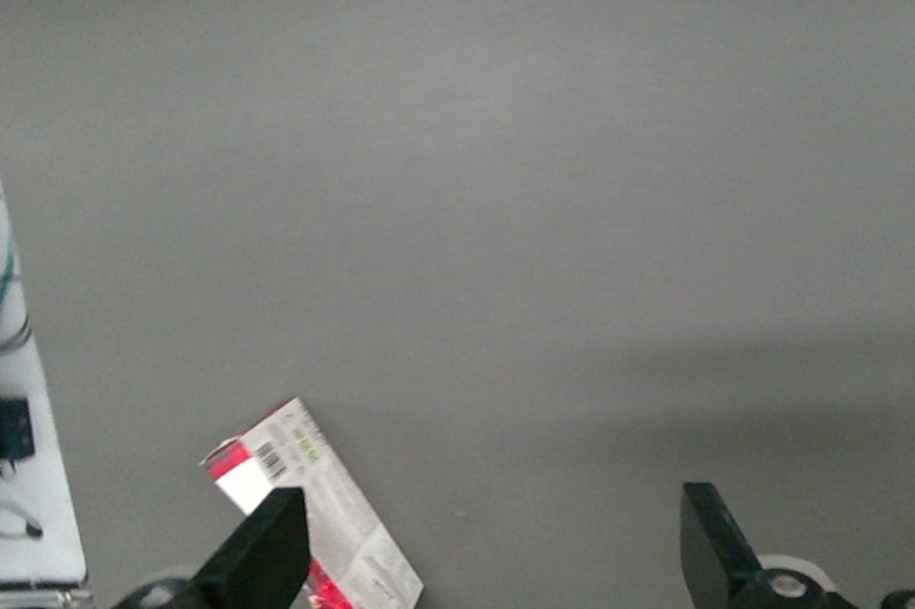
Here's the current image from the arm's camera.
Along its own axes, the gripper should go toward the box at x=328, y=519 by 16.2 cm left and 20.7 cm down.
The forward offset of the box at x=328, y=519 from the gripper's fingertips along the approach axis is 35.2 cm.
